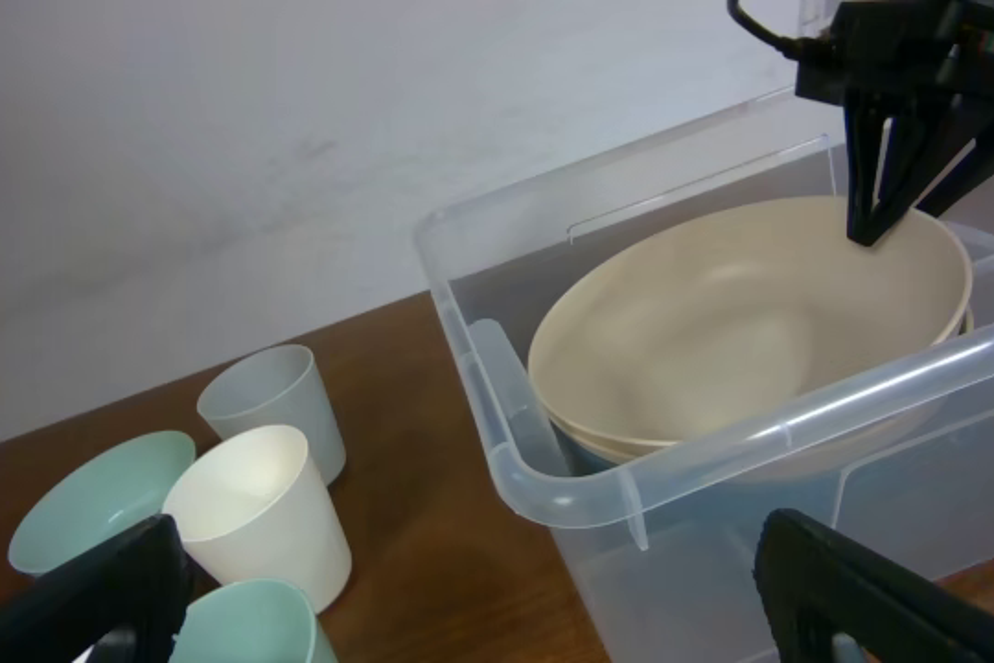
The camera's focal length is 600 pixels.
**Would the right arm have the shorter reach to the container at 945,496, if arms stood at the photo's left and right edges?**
yes

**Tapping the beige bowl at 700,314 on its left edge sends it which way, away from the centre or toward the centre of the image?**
away from the centre

